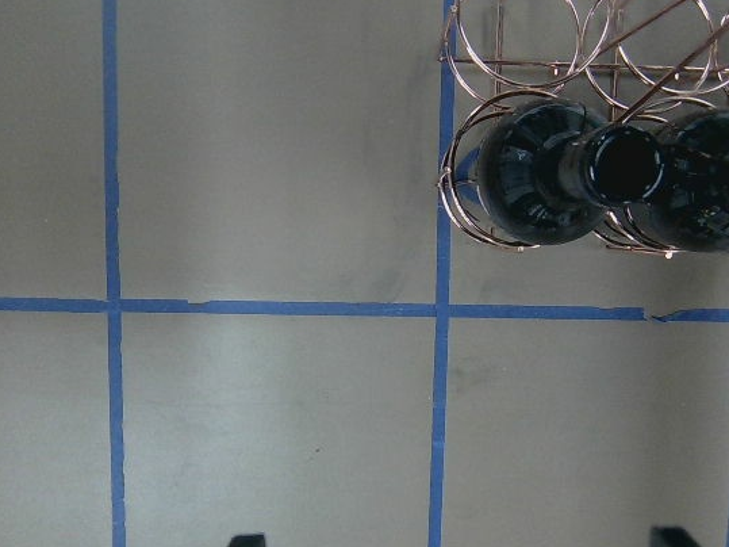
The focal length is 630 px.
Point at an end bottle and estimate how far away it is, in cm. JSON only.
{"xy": [547, 171], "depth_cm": 27.1}
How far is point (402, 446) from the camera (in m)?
0.481
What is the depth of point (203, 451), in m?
0.478
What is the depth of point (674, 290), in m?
0.473
